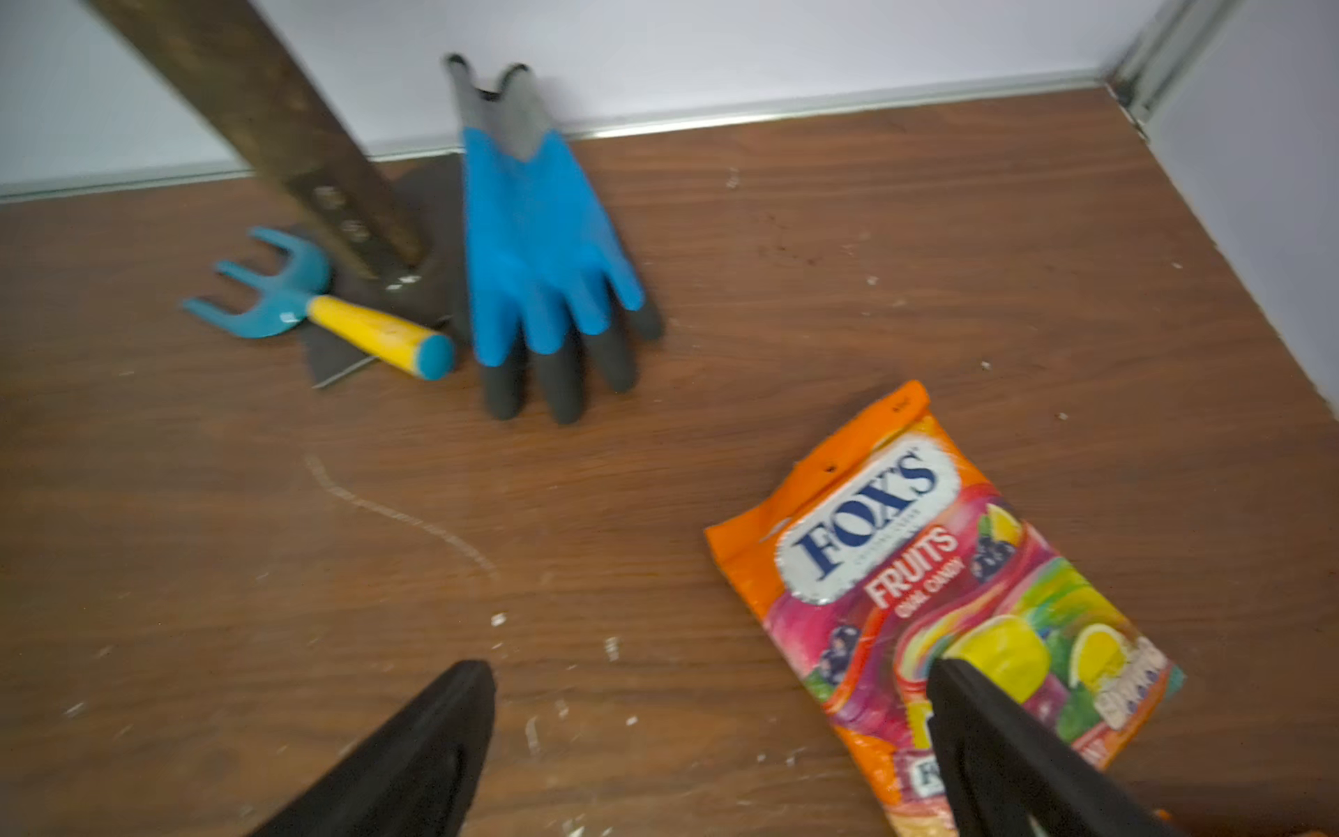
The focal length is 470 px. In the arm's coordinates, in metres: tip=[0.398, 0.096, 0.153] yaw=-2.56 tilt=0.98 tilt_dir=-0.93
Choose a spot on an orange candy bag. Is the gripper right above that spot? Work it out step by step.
Orange candy bag: pixel (886, 565)
Where the gripper would land: (715, 697)
Gap right in the image ≈ 0.078 m
Gap up in the image ≈ 0.050 m
Image right, in the arm's axes = (cos(yaw), sin(yaw)) = (cos(-2.56), sin(-2.56)) = (-0.836, -0.549)
Image up, in the arm's axes = (-sin(yaw), cos(yaw)) = (0.549, -0.836)
Move = gap right * image right + gap up * image up = 0.078 * (-0.836, -0.549) + 0.050 * (0.549, -0.836) = (-0.038, -0.085) m
Goal = tip + move = (0.398, 0.096) + (-0.038, -0.085) = (0.360, 0.011) m
Distance to move = sqrt((-0.038)^2 + (-0.085)^2) = 0.093 m
Lined up (within 0.02 m)? 0.093 >= 0.02, so no
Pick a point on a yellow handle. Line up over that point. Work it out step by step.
Yellow handle: pixel (411, 347)
Where the gripper would land: (715, 697)
Gap right in the image ≈ -0.167 m
Gap up in the image ≈ 0.159 m
Image right, in the arm's axes = (cos(yaw), sin(yaw)) = (cos(-2.56), sin(-2.56)) = (-0.836, -0.549)
Image up, in the arm's axes = (-sin(yaw), cos(yaw)) = (0.549, -0.836)
Move = gap right * image right + gap up * image up = -0.167 * (-0.836, -0.549) + 0.159 * (0.549, -0.836) = (0.227, -0.041) m
Goal = tip + move = (0.398, 0.096) + (0.227, -0.041) = (0.625, 0.055) m
Distance to move = sqrt(0.227^2 + (-0.041)^2) = 0.231 m
Lined up to begin with (within 0.02 m)? 0.231 >= 0.02, so no
